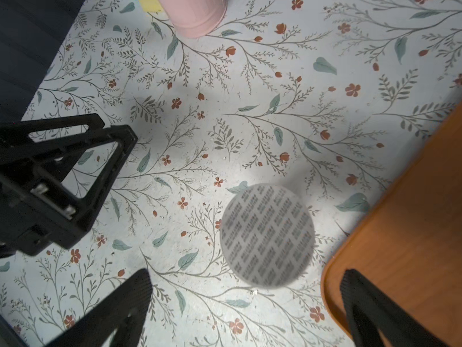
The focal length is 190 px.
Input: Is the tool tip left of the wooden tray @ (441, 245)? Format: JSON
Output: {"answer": true}
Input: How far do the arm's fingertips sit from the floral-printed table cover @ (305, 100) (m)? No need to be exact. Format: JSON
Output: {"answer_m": 0.21}
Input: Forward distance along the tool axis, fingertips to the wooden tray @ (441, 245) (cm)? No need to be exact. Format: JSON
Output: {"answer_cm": 7}
